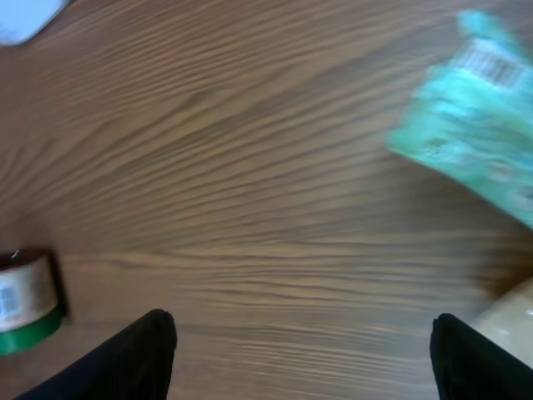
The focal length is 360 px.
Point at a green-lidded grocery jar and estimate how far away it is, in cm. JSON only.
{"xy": [16, 311], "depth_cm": 34.2}
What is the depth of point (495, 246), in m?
0.21
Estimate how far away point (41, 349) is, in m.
0.44
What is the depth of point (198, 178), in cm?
28.3
